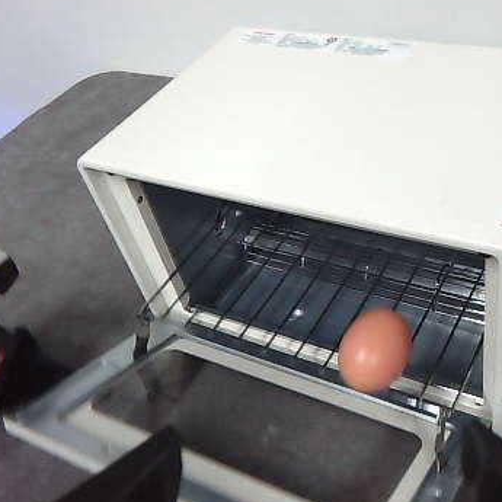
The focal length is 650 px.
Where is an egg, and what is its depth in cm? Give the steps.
Position in the image: (374, 351)
Edges: (355, 389), (393, 312)
Size in the image = √((393 - 355)² + (389 - 312)²) = 86 px
Actual size ≈ 5.8 cm
Distance = focal length · actual size / size in the image = 650 · 5.8 / 86 = 43.8 cm
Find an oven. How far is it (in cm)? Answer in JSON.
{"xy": [313, 181], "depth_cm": 39.1}
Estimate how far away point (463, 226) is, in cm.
34.3
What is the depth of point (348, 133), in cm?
42.4
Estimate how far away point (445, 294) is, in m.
0.566
